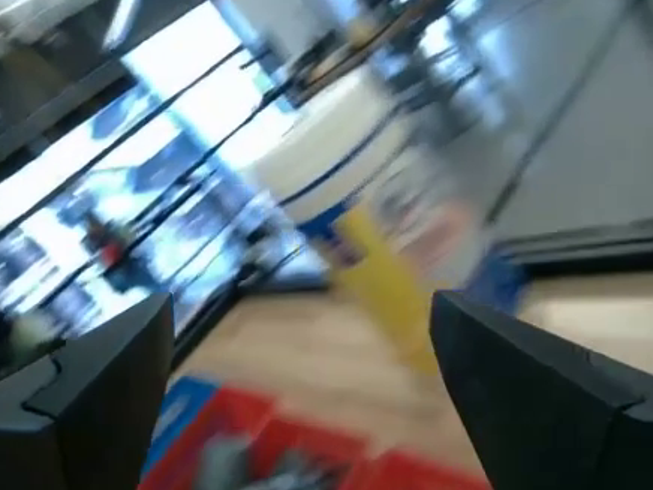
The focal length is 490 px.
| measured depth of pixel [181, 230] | 400.4 centimeters |
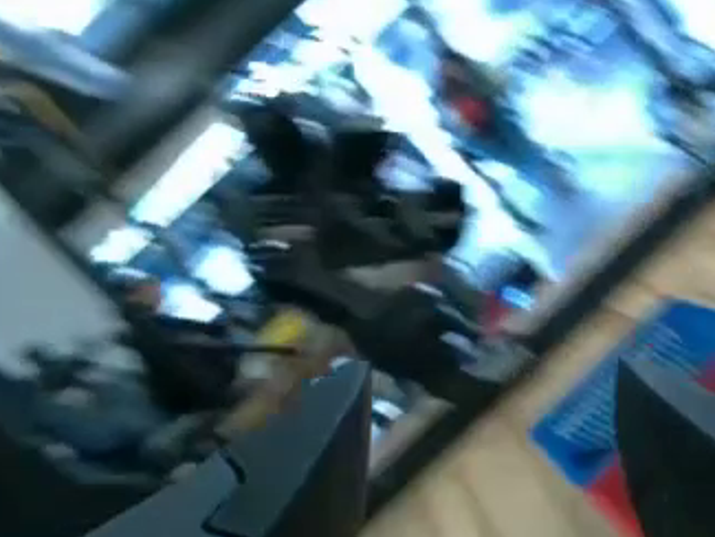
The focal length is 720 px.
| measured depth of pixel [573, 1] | 412.2 centimeters |
